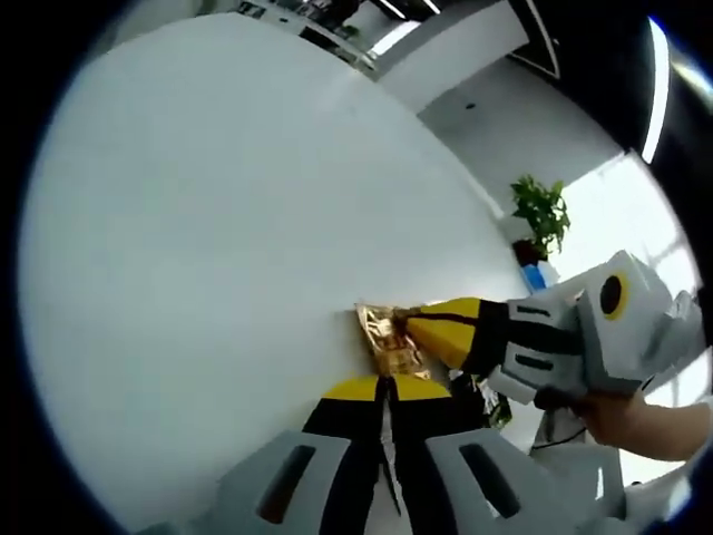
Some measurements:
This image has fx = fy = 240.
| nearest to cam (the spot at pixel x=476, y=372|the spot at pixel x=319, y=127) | the spot at pixel x=476, y=372 |
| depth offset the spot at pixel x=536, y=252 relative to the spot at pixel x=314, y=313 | 31.2 inches |
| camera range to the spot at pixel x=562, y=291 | 7.7 inches |
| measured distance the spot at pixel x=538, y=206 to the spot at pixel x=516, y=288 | 19.4 inches |
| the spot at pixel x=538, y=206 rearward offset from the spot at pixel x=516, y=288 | 8.8 inches |
